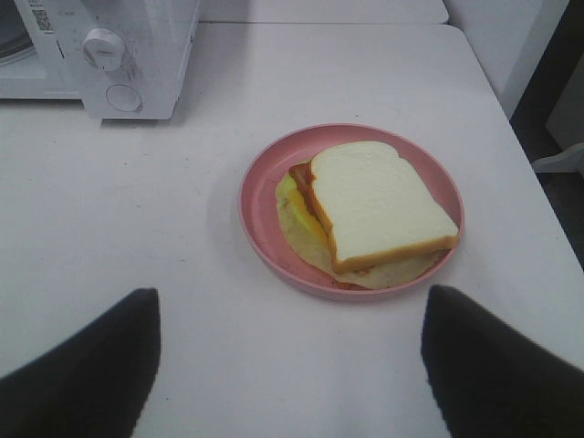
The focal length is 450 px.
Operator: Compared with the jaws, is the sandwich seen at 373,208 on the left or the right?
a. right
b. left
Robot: a.
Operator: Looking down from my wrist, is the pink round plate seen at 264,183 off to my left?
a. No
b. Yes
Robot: b.
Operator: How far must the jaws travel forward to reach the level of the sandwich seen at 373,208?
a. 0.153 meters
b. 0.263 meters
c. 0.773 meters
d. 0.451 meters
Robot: b.
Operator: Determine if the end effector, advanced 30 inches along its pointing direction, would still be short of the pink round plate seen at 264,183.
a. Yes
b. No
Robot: b.
